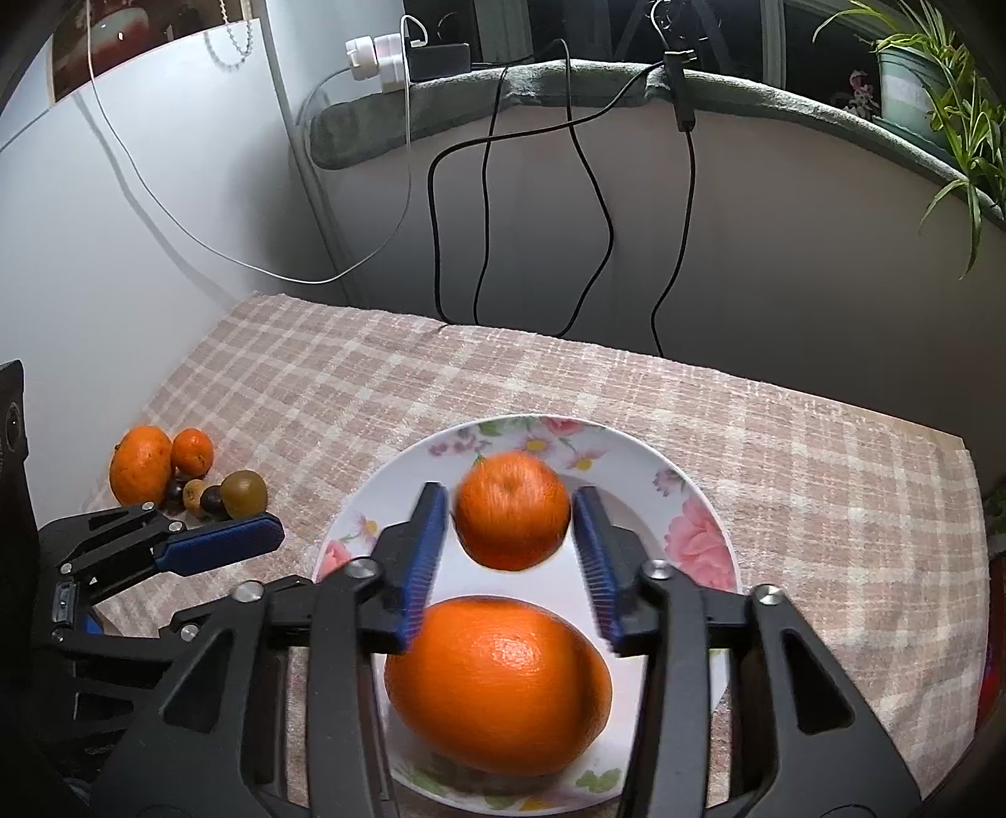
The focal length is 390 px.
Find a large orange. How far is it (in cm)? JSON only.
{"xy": [511, 506], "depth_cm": 10.9}
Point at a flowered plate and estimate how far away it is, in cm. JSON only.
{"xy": [647, 495], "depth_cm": 16.3}
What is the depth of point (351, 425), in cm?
25.2
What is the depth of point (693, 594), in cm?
6.7
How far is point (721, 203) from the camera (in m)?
0.268
